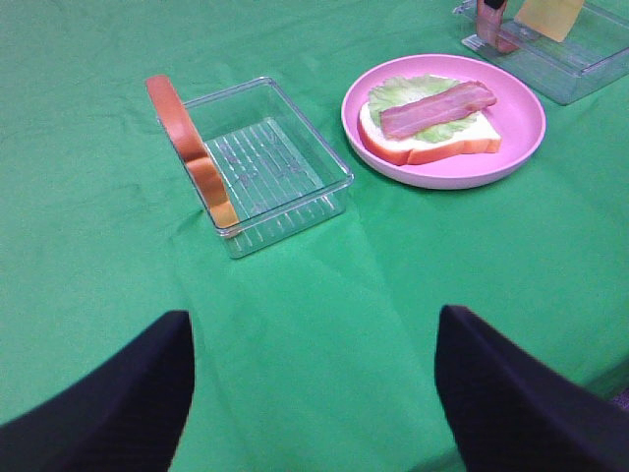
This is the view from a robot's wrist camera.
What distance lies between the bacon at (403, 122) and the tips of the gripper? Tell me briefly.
The Euclidean distance from the gripper fingertips to the bacon at (403, 122) is 0.411 m.

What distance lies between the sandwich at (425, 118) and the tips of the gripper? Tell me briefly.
The Euclidean distance from the gripper fingertips to the sandwich at (425, 118) is 0.419 m.

